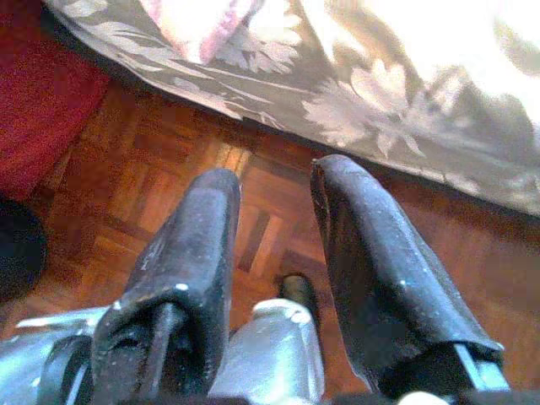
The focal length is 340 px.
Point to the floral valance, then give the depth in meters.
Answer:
(362, 102), 0.330 meters

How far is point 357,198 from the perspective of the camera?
0.229 ft

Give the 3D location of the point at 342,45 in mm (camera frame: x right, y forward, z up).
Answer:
(63, 275, 127)

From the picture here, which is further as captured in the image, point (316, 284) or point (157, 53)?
point (316, 284)

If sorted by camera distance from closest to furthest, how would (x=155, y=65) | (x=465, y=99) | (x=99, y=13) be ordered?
(x=465, y=99), (x=99, y=13), (x=155, y=65)

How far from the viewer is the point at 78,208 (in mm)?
741

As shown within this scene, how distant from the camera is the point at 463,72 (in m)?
0.265

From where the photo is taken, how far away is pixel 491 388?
0.058 m

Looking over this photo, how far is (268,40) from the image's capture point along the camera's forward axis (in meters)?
0.290

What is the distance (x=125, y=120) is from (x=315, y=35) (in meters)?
0.577

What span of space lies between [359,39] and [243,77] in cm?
13.7

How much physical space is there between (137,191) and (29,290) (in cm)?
33.5

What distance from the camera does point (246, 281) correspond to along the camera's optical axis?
0.688m

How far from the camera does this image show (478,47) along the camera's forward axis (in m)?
0.256

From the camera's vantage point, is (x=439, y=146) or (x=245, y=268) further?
(x=245, y=268)

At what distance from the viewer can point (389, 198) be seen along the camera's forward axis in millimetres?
73

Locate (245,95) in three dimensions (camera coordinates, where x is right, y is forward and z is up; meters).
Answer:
(-0.027, 0.410, 0.126)

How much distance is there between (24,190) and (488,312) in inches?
39.12
